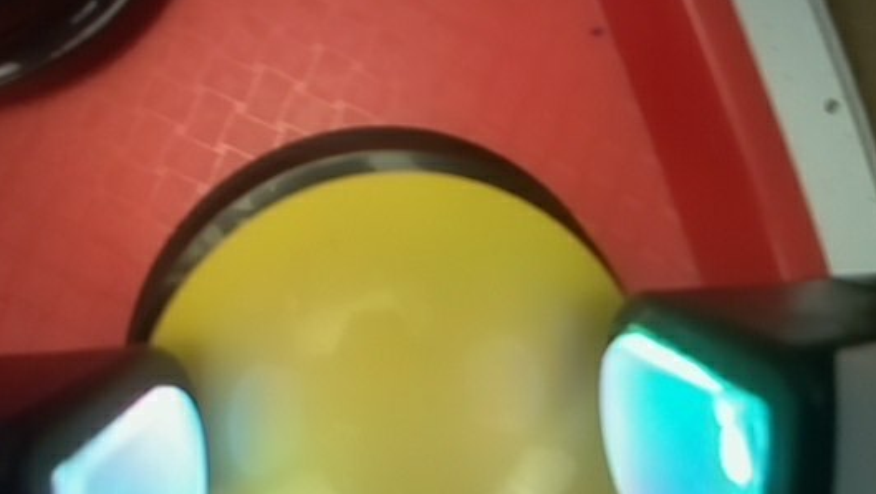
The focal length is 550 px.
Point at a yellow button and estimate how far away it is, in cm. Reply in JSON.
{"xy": [389, 342], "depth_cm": 6.7}
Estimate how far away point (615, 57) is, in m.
0.11
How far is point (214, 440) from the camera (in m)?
0.07
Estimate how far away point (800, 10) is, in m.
0.12
